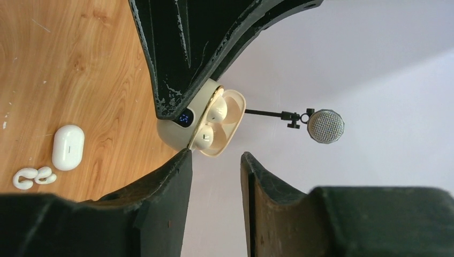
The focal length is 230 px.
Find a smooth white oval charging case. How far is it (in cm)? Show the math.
Pixel: (70, 136)
Edges: (65, 170), (70, 125)
Size in pixels = √((70 − 65)² + (170 − 125)²) = 45 px
Physical size ≈ 6.6 cm
Depth = focal length × physical size ÷ size in pixels = 230 × 6.6 ÷ 45 = 33.7 cm
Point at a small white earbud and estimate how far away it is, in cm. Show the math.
Pixel: (216, 114)
Edges: (210, 121), (225, 102)
Size in pixels = √((225 − 210)² + (121 − 102)²) = 24 px
Physical size ≈ 1.5 cm
Depth = focal length × physical size ÷ size in pixels = 230 × 1.5 ÷ 24 = 14.4 cm
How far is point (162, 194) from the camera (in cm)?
8.2
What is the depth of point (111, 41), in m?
0.40
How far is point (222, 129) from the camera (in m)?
0.16
